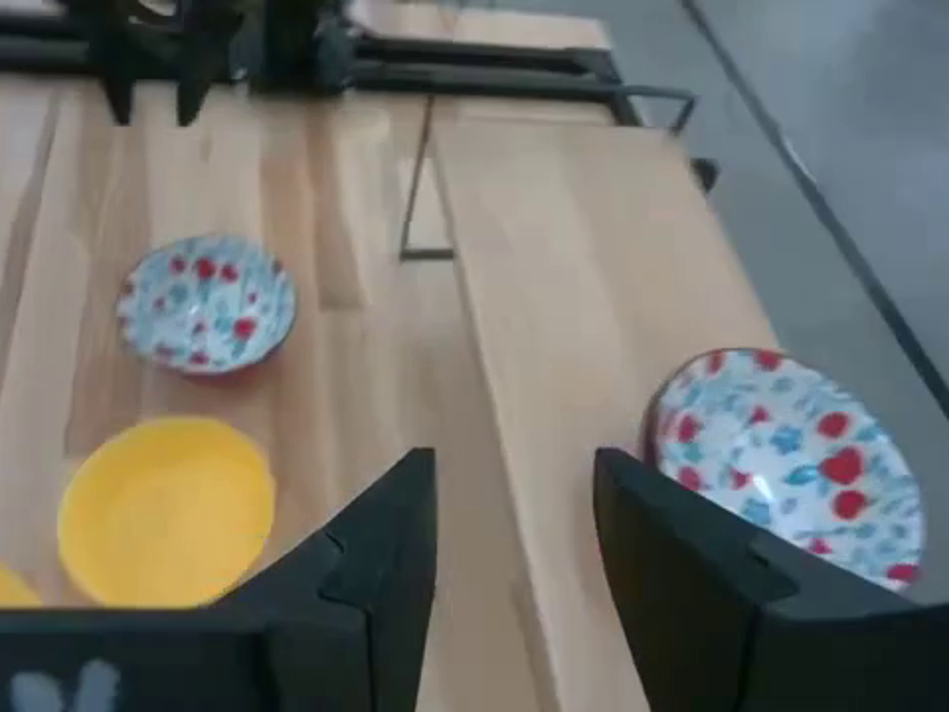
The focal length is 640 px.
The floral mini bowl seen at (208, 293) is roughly 12 cm across.
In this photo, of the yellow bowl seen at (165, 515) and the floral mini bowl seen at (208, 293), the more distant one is the floral mini bowl.
